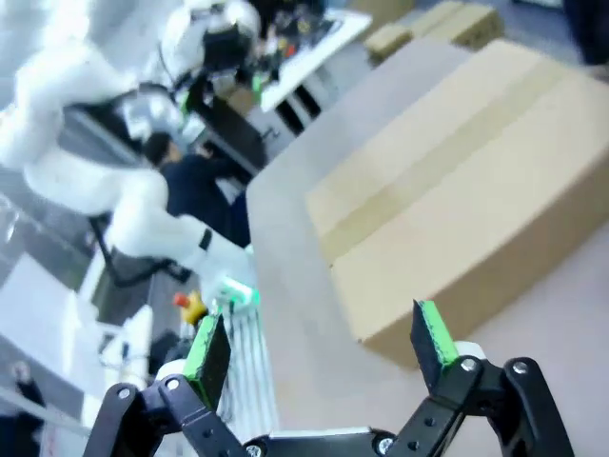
Tell me the distance from the viewpoint to the spot at column 525, row 344. Roughly is fine.
The camera is 27 cm from the spot at column 525, row 344.
Need the closer of the spot at column 107, row 153 and the spot at column 537, row 42 to the camera.
It looks like the spot at column 537, row 42 is nearer.
Find the depth of the spot at column 215, row 307. Roughly is fine.
It's about 87 cm away.
12 cm: is the spot at column 434, row 253 farther than that from the camera? Write 1 for yes and 0 for no.
1
Please tell me whether the spot at column 131, row 141 or the spot at column 503, row 161 is farther from the camera.
The spot at column 131, row 141.
